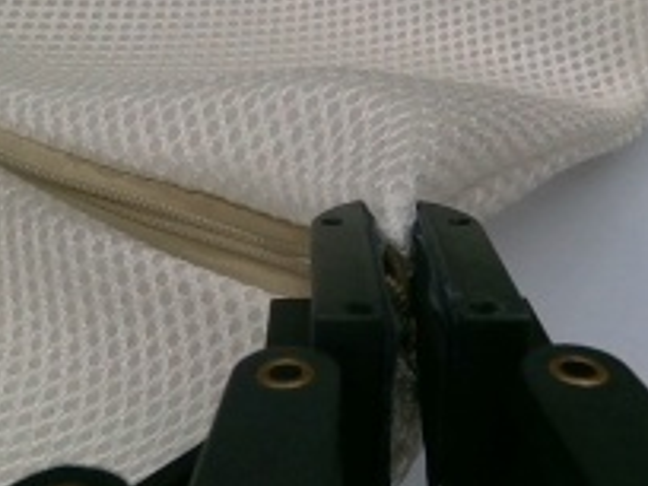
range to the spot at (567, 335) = 6.8 inches
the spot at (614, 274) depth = 7.2 inches
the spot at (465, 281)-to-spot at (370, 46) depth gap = 4.8 inches
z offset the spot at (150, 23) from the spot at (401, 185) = 3.3 inches
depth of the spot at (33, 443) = 5.1 inches
